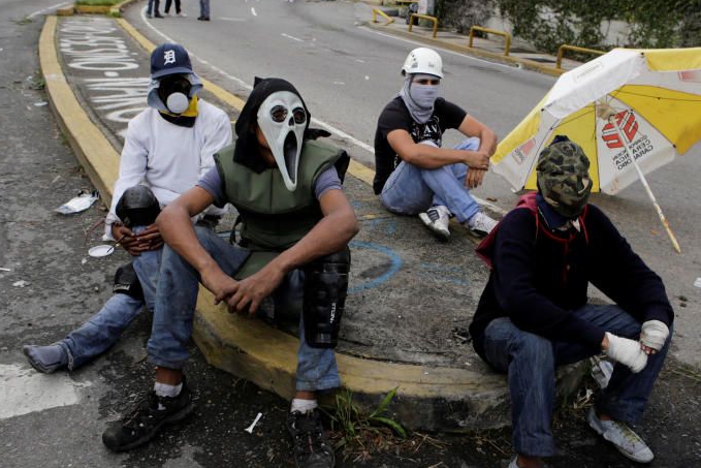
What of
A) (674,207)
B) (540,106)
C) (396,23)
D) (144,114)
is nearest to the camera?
(144,114)

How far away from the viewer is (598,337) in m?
2.63

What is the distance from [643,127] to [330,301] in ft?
12.0

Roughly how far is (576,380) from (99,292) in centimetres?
265

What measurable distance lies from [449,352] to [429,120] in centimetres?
226

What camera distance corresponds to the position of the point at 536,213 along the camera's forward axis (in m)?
2.79

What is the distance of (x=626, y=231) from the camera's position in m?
5.57

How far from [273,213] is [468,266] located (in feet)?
5.32

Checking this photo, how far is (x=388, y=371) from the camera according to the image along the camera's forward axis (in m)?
3.12

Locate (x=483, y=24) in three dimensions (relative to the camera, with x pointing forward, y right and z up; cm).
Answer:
(2466, 480, 756)

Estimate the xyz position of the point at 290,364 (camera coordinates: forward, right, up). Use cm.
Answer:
(313, -26, -57)

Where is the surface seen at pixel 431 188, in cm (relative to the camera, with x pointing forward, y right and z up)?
(484, 56, 32)

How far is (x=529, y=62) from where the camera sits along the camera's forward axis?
58.0ft

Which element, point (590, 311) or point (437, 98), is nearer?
point (590, 311)

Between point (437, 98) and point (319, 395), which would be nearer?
point (319, 395)

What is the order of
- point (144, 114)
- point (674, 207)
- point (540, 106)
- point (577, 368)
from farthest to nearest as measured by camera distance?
point (674, 207) > point (540, 106) > point (144, 114) > point (577, 368)

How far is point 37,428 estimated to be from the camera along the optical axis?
300 centimetres

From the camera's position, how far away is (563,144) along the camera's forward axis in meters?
2.79

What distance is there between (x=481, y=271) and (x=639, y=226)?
86.0 inches

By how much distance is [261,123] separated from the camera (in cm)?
308

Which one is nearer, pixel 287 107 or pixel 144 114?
pixel 287 107

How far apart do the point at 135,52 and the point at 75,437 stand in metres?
10.5

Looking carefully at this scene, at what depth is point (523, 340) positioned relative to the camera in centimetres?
270
